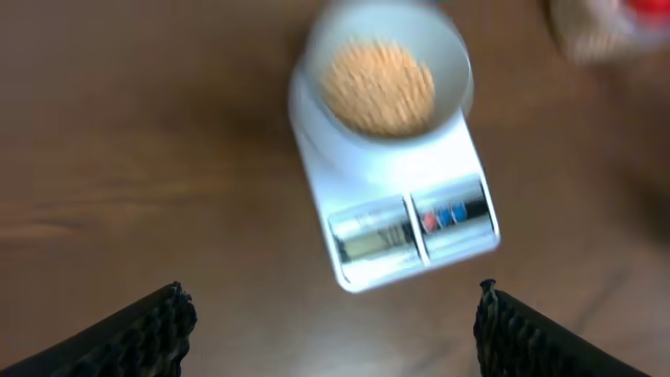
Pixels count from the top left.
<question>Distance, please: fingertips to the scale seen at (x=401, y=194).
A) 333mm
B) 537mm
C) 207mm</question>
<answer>C</answer>
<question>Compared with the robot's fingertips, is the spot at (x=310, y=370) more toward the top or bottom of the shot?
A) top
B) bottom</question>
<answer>B</answer>
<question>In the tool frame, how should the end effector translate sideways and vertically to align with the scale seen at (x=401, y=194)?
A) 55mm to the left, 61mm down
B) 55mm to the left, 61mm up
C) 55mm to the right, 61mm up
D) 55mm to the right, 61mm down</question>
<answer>D</answer>
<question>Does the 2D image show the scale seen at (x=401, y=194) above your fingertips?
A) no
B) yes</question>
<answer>B</answer>
